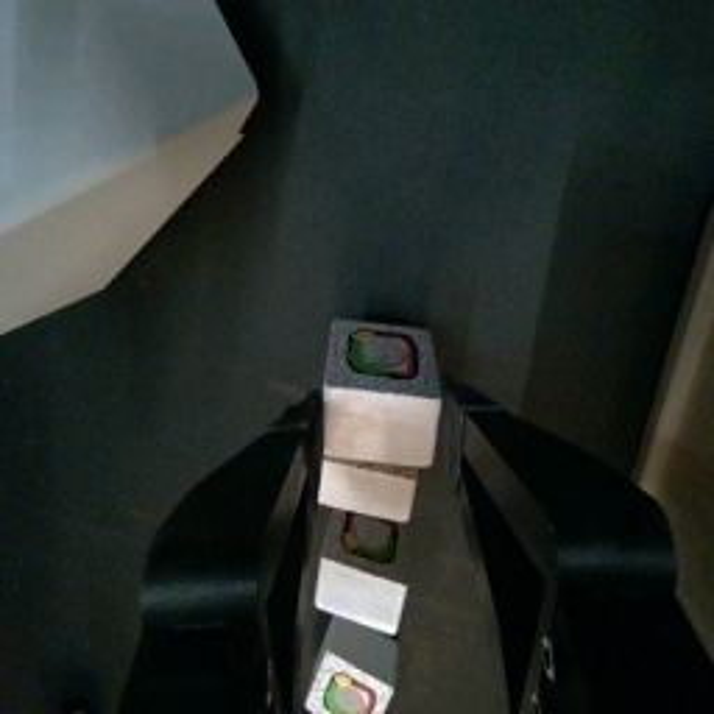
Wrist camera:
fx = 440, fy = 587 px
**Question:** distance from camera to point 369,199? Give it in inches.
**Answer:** Approx. 7.5 inches.

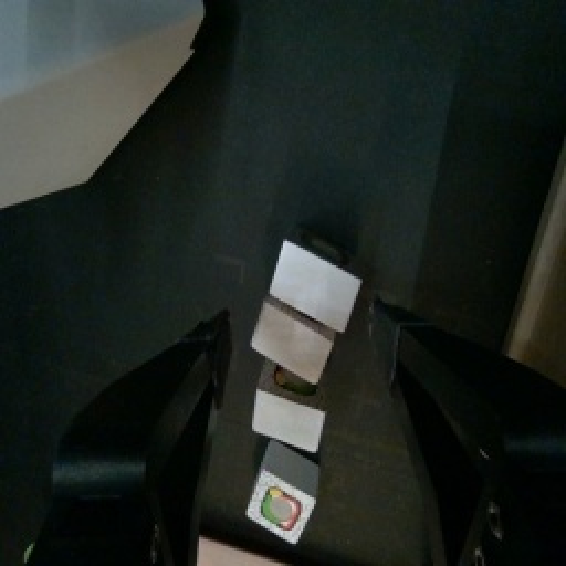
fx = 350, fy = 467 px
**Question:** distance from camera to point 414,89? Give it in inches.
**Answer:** Approx. 6.8 inches.

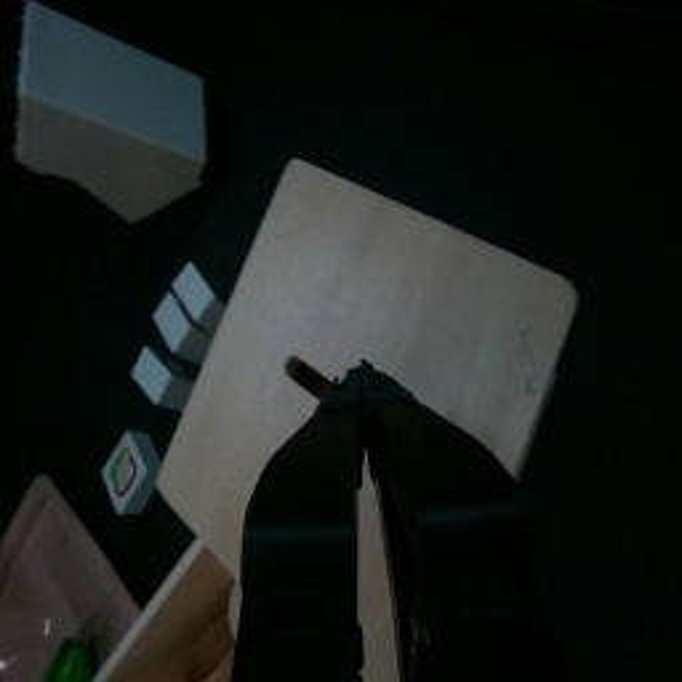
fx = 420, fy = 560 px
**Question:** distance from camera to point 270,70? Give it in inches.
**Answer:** Approx. 16.5 inches.

